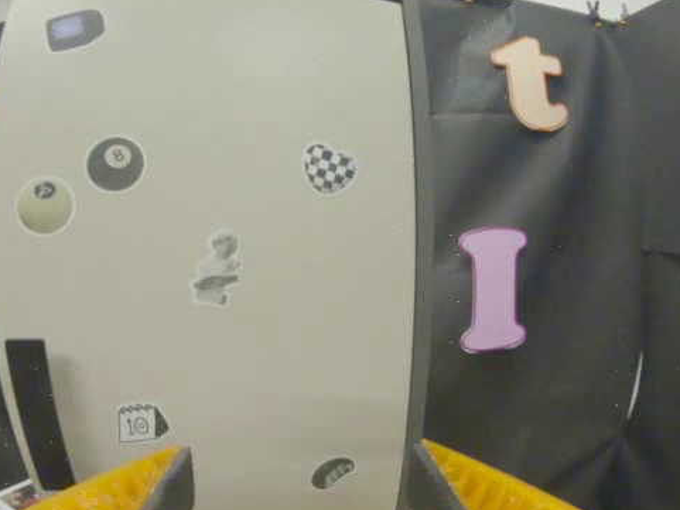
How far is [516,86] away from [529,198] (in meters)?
0.31

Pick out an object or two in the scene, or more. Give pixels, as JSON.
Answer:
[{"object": "dark vertical handle", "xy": [38, 413]}, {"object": "tall pale shoe cabinet", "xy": [208, 297]}]

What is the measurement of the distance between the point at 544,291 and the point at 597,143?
17.92 inches

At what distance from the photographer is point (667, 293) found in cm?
95.1

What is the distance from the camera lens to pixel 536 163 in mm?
1004

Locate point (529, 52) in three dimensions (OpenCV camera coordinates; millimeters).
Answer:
(486, -586, 996)

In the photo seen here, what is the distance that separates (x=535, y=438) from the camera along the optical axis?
1036 mm

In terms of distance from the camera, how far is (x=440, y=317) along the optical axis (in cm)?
99.7

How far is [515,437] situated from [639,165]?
86.3 cm

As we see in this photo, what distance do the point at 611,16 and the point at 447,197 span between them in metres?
0.89

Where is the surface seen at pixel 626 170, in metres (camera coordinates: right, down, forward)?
(0.746, -0.262, 1.018)

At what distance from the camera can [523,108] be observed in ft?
3.27

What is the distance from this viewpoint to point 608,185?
1.02 m

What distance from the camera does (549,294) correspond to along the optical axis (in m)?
1.02

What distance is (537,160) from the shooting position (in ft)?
3.29
